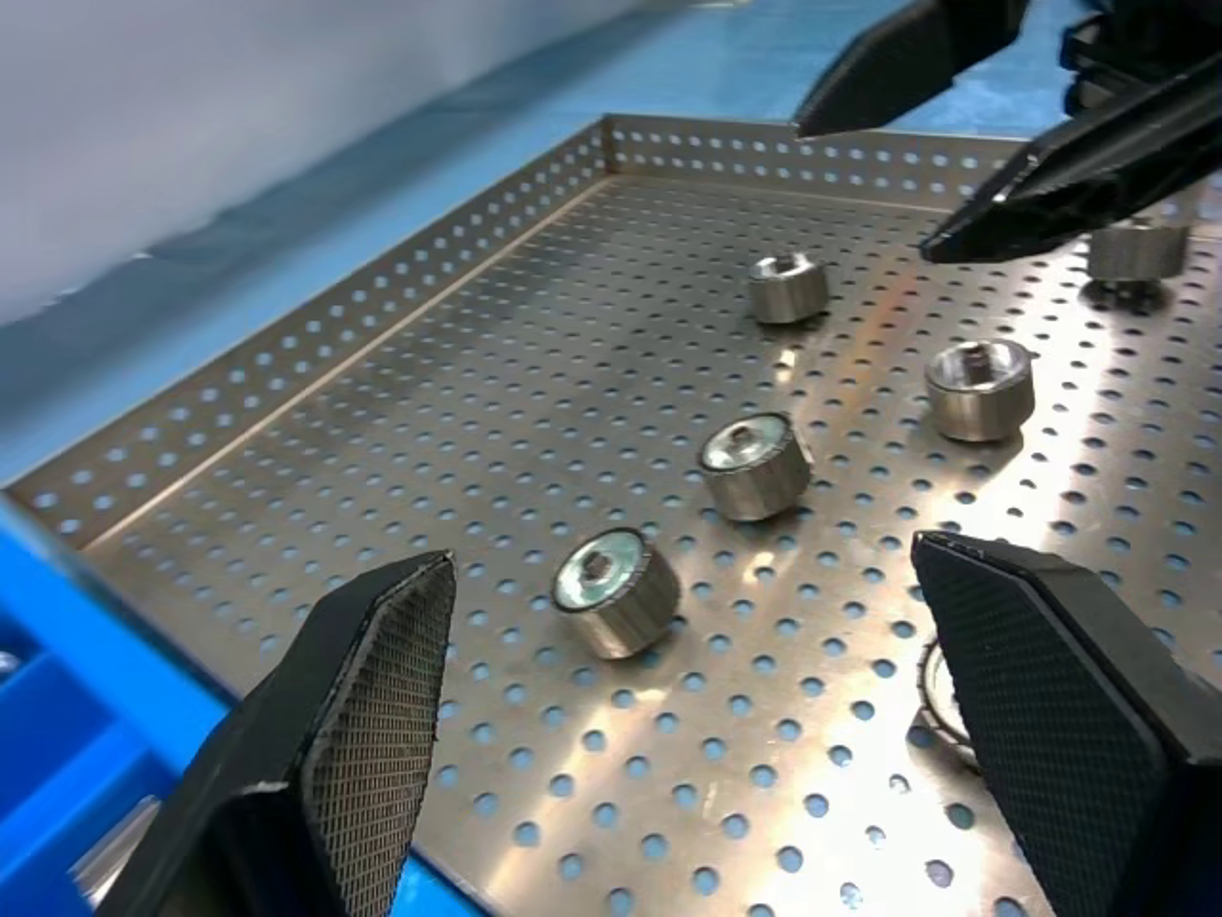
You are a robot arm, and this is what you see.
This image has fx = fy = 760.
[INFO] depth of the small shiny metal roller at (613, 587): 22 cm
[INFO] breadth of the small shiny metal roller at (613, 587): 3 cm
